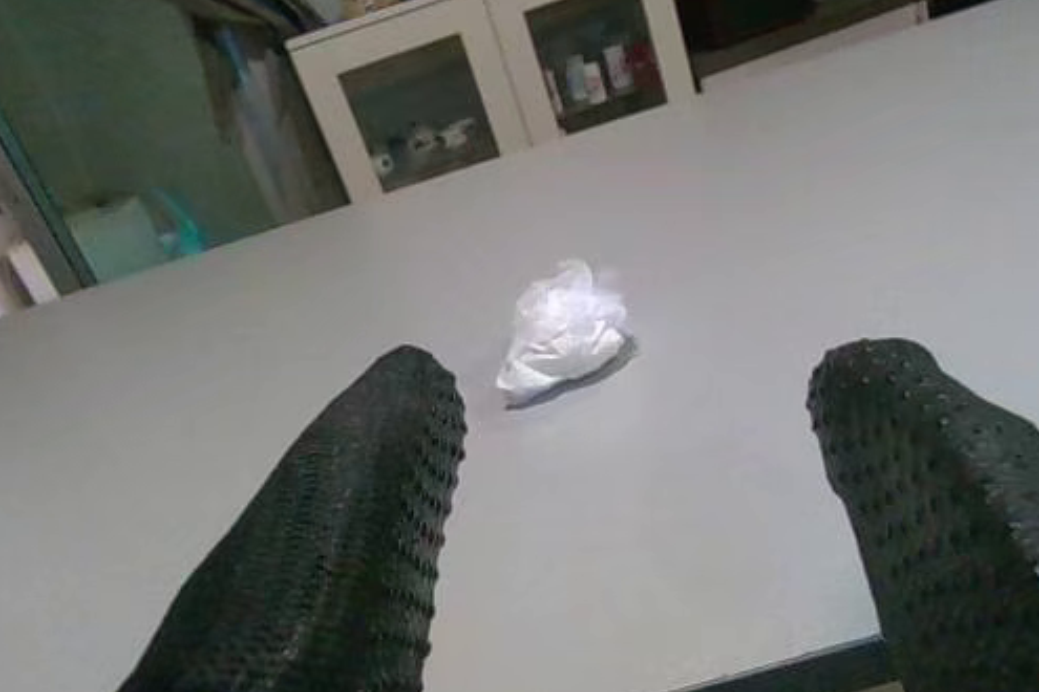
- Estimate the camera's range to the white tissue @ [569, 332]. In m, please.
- 0.361 m.
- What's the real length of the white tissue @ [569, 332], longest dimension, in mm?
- 64 mm.
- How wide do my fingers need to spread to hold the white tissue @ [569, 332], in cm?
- 4.4 cm.
